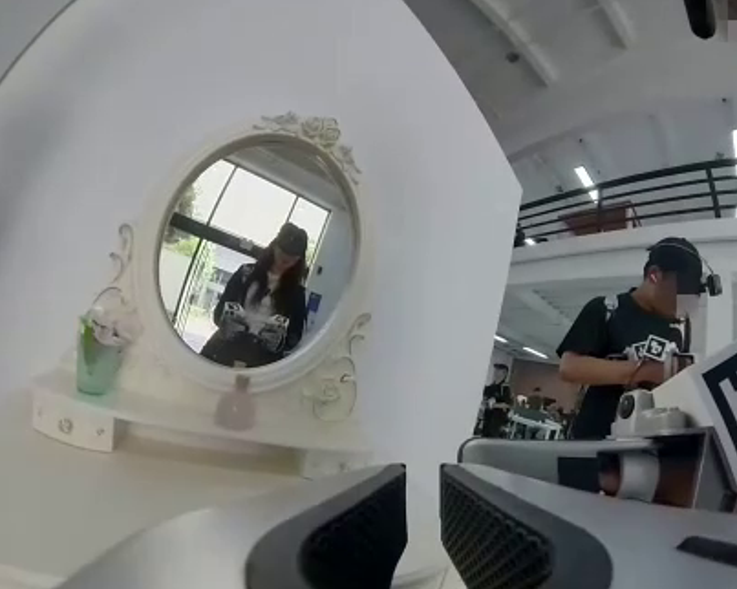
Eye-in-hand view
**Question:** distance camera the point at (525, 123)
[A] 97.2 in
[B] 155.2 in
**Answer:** [B]

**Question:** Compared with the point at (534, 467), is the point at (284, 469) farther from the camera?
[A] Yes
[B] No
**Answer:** [A]

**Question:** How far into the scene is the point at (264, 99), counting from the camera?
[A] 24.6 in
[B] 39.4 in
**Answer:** [A]

